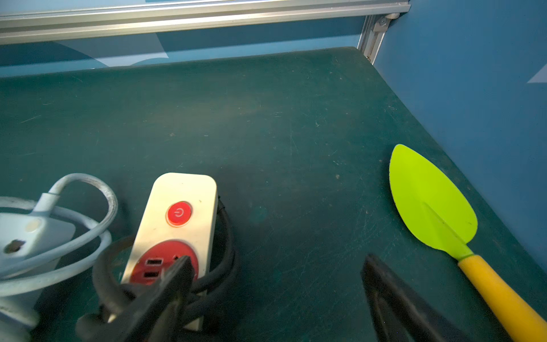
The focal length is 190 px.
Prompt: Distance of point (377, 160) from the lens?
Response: 23.8 centimeters.

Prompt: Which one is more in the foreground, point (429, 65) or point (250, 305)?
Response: Point (250, 305).

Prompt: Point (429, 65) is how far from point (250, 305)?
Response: 37.6 centimeters.

